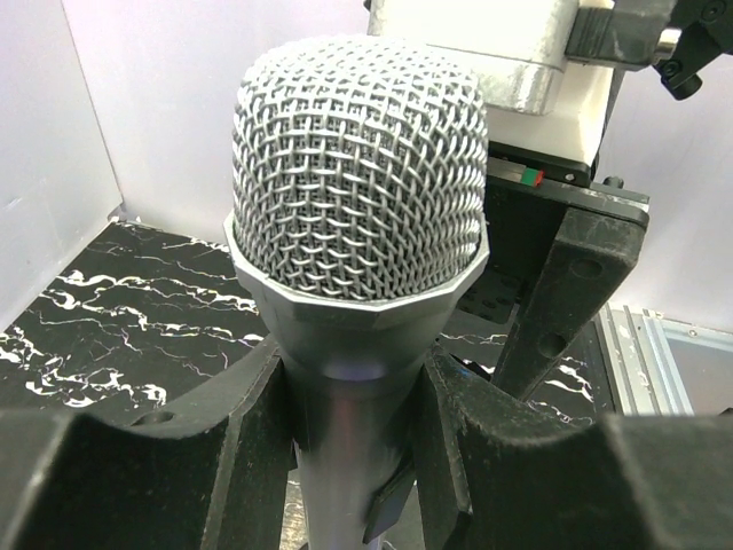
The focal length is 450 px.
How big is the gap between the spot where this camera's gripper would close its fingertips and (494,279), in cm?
6.8

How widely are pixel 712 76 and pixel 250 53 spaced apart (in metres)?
0.476

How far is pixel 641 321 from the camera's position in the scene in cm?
64.5

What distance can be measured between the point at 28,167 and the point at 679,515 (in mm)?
655

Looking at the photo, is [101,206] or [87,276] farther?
[101,206]

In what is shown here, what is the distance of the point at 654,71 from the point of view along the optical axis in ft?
1.422

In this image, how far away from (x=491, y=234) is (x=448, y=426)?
9.3 centimetres

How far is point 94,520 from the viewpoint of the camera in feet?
0.119

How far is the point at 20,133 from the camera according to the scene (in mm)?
499

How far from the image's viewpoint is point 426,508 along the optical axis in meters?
0.097

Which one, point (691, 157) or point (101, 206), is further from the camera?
point (101, 206)

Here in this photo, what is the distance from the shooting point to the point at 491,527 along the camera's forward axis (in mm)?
62

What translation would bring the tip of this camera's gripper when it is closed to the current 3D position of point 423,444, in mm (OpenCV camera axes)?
(17, 19, -49)

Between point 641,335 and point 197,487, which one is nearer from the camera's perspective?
point 197,487

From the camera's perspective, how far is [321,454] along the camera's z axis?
0.113m

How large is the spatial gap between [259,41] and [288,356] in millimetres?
506

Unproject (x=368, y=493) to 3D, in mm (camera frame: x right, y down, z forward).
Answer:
(3, 61, 127)

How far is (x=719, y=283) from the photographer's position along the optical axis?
0.601 m

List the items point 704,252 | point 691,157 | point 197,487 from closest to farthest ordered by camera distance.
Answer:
point 197,487 < point 691,157 < point 704,252

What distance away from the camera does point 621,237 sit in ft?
0.395

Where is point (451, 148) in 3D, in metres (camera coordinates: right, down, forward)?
(0.013, -0.019, 0.065)

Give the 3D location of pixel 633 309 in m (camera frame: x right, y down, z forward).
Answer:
(0.408, 0.046, 0.657)

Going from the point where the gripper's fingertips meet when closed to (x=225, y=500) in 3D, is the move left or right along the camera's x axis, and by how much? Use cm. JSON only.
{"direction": "left", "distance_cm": 1.6}

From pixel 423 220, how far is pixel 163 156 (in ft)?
2.141

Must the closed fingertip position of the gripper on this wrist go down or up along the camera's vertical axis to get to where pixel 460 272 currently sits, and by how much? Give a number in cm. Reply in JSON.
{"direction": "up", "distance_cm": 1.9}

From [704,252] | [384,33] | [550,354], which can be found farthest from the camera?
[704,252]

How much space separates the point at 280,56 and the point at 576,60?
0.059 metres
